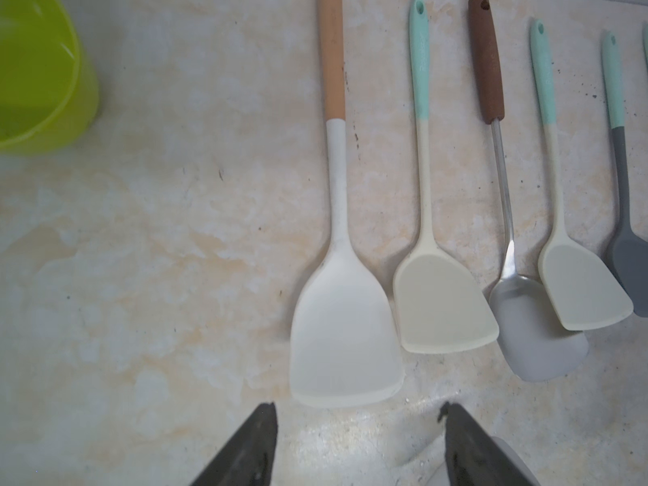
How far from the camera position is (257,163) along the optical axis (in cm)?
24.7

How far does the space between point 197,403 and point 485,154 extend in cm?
35.2

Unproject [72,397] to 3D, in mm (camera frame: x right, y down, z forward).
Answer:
(-187, 109, 220)

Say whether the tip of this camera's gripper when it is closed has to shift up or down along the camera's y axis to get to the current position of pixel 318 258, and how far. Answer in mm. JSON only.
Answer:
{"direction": "up", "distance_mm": 41}

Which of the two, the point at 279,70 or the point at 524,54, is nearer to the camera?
the point at 279,70

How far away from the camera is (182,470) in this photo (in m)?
0.225

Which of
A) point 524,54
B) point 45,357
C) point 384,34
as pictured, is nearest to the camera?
point 45,357

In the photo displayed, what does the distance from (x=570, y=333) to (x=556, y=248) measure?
0.280ft

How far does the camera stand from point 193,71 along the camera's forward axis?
24.5 cm

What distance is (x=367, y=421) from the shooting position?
247 mm

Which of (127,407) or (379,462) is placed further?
(379,462)

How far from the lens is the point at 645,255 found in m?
0.281

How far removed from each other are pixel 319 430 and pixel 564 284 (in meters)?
0.283

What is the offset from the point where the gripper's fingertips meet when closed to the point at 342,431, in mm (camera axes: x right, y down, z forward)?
(7, 108, 152)

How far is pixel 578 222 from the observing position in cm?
29.1

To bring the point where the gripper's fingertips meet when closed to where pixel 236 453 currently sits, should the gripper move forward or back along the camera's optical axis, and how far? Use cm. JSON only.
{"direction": "back", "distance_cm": 2.3}

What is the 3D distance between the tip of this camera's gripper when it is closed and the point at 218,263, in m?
0.179

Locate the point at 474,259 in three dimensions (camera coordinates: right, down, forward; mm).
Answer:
(160, 17, 271)

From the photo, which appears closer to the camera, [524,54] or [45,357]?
[45,357]

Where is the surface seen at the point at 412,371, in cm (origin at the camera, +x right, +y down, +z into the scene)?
(8.9, 12.0, 25.7)

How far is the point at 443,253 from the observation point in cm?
25.9

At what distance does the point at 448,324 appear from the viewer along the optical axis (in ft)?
0.743

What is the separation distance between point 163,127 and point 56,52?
0.080 m

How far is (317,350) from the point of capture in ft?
0.726

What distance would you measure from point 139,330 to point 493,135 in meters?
0.368

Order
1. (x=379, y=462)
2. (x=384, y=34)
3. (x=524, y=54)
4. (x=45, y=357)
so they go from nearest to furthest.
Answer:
(x=45, y=357), (x=379, y=462), (x=384, y=34), (x=524, y=54)

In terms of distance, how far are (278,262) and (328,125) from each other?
0.407 ft
